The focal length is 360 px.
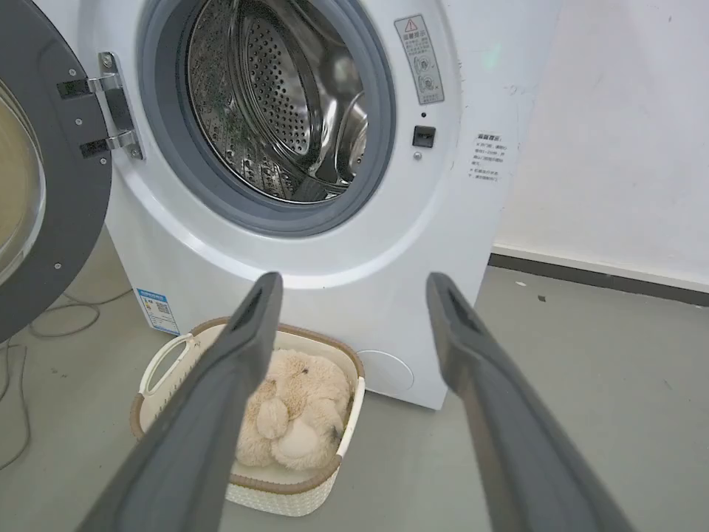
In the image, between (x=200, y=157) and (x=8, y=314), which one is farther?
(x=200, y=157)

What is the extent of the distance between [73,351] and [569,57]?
1.19 m

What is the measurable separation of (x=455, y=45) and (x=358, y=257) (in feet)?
0.92

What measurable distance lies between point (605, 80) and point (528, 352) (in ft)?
1.90

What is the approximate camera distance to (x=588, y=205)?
2.827 feet

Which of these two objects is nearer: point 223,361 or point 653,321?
point 223,361

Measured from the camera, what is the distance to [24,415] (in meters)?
0.62

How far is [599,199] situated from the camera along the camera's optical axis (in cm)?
84.8

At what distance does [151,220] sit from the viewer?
0.57 meters

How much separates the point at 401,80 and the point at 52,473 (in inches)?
30.01

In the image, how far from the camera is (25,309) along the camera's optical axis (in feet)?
1.45

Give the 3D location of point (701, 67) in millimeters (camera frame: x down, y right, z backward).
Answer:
(-376, 657, -658)

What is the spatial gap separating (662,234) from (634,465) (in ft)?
1.80

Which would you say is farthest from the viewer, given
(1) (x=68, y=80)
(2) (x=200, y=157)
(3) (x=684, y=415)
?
(3) (x=684, y=415)

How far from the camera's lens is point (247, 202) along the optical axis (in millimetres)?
551

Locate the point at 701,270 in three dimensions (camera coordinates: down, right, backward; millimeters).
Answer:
(12, 846, -866)

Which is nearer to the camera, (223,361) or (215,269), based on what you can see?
(223,361)

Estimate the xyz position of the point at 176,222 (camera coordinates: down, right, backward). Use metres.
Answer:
(-0.071, -0.288, -0.576)

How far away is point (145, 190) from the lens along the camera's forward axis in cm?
55.4

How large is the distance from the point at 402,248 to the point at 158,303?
50.9cm

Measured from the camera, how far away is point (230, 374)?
77 mm

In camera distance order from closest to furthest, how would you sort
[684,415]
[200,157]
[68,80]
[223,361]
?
[223,361] → [68,80] → [200,157] → [684,415]

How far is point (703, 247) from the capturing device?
838 millimetres
